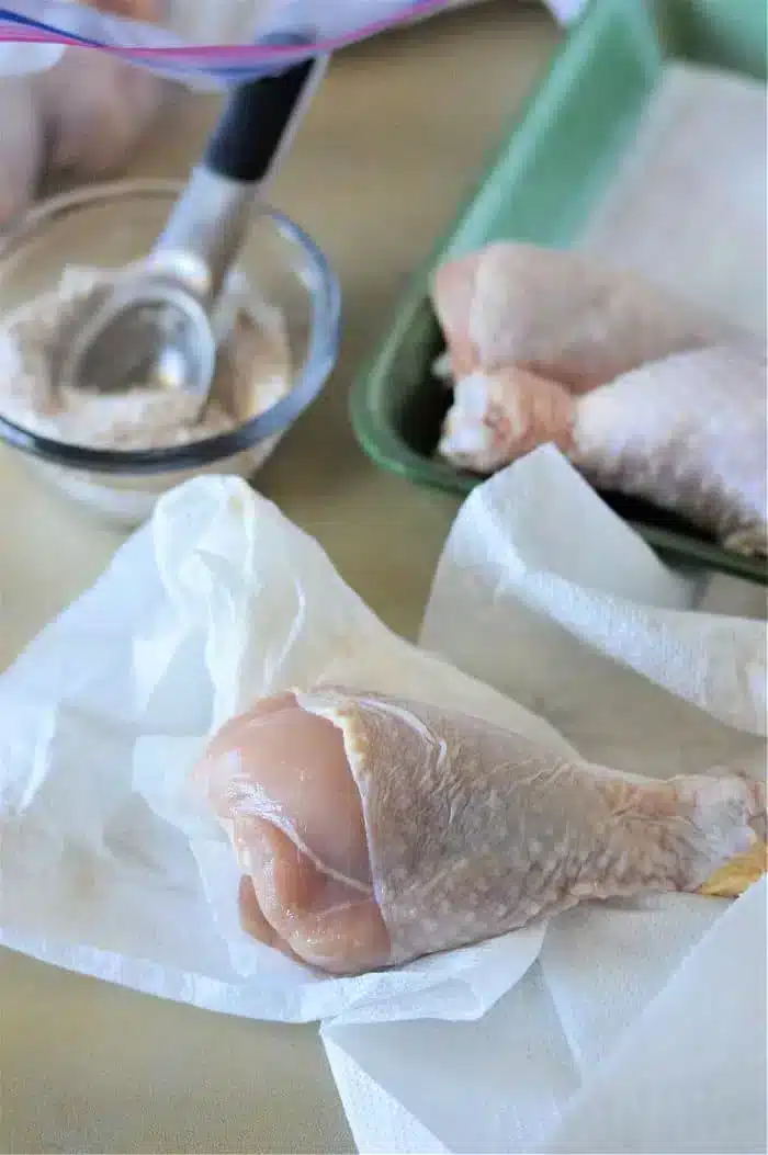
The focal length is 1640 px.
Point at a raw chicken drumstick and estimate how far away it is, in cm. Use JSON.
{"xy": [442, 827], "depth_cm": 39.8}
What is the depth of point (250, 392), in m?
0.505
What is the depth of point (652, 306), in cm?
51.3
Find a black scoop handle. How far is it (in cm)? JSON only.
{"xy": [258, 124], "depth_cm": 48.4}
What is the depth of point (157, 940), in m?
0.409
